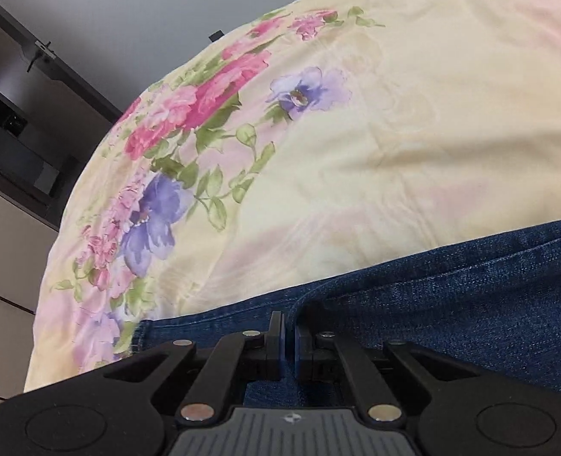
In the comparison between the spot at (429, 4) and the pale yellow floral bedspread @ (418, 120), the closer to the camera is the pale yellow floral bedspread @ (418, 120).
The depth at the spot at (197, 154) is 317 millimeters.
The estimated depth of the spot at (151, 64) from the camera is 1705 millimeters.
Comparing how far the spot at (49, 148) and the spot at (99, 13) are from the camera, the nearer is the spot at (99, 13).
Looking through the camera, the spot at (222, 150) is about 300 millimeters away.
